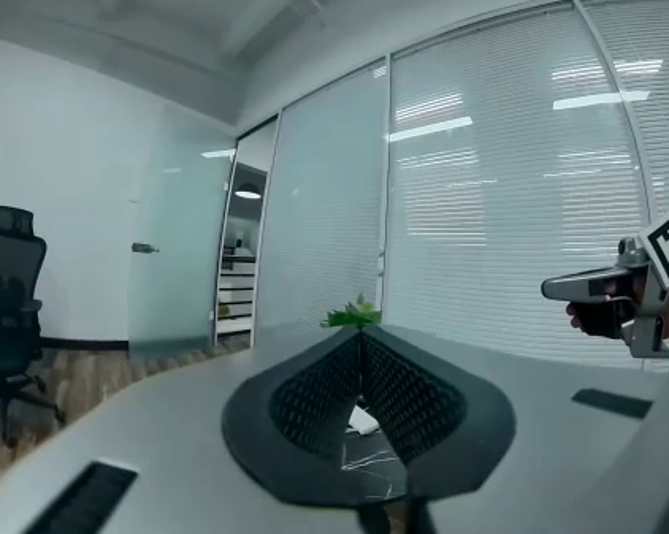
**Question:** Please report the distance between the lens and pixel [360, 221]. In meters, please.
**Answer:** 1.232 m.

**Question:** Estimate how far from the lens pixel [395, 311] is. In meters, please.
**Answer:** 1.105 m.

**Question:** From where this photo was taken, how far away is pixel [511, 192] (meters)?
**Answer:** 0.748 m.

